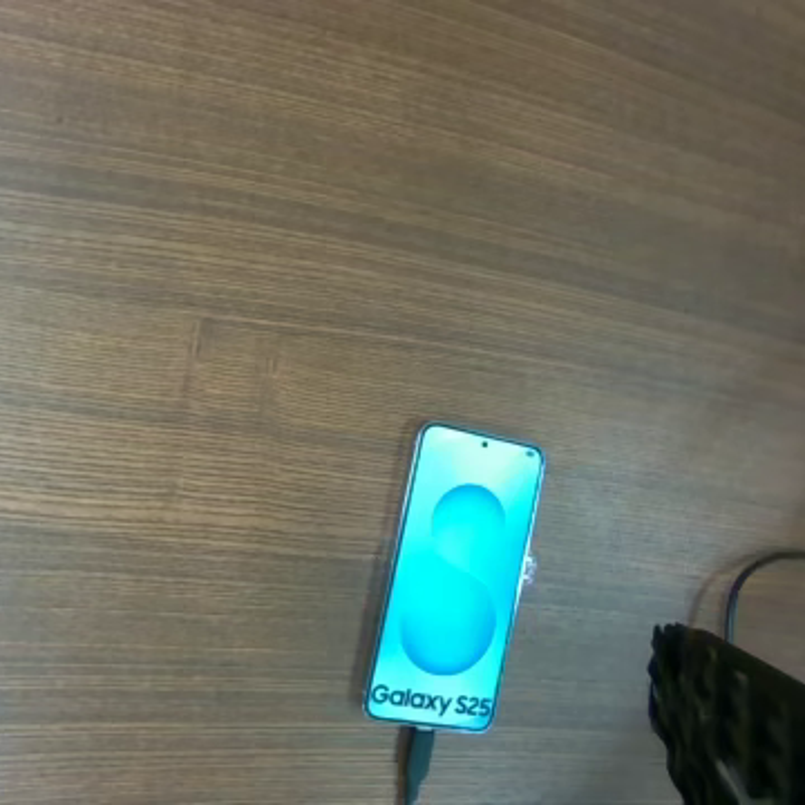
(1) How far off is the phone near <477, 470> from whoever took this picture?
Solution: About 36.2 centimeters
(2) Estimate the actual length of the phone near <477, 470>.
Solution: About 14.5 centimeters
